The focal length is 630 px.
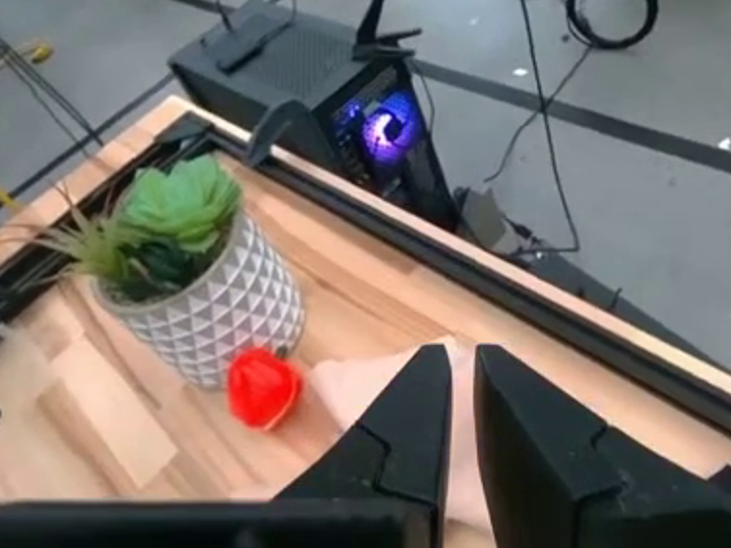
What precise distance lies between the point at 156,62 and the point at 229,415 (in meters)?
2.934

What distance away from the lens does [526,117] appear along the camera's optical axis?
1947 mm

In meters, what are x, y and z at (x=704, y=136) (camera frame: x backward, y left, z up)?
(-1.661, -0.927, 0.376)

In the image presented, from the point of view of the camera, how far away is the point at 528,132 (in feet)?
6.236

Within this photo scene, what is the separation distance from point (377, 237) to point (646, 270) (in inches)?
42.00

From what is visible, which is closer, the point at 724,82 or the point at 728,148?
the point at 728,148

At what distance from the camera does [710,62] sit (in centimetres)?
183.4

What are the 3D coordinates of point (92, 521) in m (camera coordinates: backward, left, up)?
(-0.036, 0.015, -0.014)

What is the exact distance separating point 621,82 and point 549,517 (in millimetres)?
2090

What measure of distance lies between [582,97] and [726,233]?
2.225ft

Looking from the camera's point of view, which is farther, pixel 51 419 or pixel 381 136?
pixel 381 136

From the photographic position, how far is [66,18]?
3.897 metres

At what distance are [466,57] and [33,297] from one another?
1.893 m

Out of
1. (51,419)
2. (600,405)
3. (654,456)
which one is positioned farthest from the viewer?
(51,419)

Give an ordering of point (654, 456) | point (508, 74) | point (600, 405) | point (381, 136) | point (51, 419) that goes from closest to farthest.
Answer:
point (654, 456) → point (600, 405) → point (51, 419) → point (381, 136) → point (508, 74)

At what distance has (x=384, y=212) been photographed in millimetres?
625

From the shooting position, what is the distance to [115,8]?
373.8cm

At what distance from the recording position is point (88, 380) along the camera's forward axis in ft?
2.045

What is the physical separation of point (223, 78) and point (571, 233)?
3.025 ft

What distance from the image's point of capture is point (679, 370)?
0.427m

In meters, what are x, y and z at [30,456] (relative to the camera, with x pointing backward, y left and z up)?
(-0.587, 0.299, -0.163)

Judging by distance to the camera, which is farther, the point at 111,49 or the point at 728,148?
the point at 111,49

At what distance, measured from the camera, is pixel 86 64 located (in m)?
3.347
